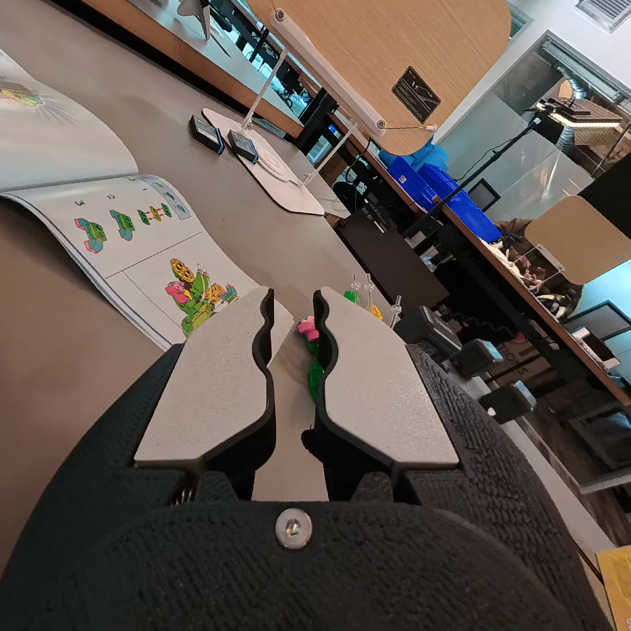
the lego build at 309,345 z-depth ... 29.0 centimeters
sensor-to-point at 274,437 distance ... 8.0 centimeters
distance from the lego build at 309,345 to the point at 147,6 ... 57.9 centimeters
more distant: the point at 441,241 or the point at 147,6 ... the point at 441,241
